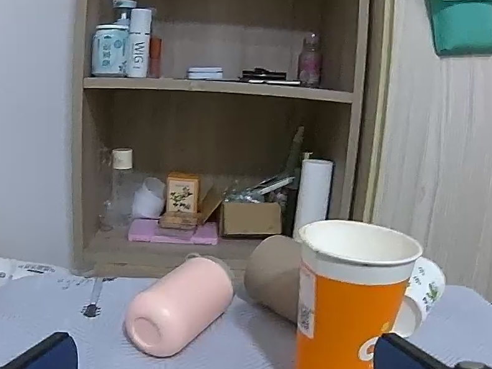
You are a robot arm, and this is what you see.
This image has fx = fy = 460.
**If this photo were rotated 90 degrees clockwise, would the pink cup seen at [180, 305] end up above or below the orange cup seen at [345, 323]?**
Above.

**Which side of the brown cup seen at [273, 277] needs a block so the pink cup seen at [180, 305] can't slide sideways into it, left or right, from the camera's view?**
Left.

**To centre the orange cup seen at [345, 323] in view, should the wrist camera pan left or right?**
Right.

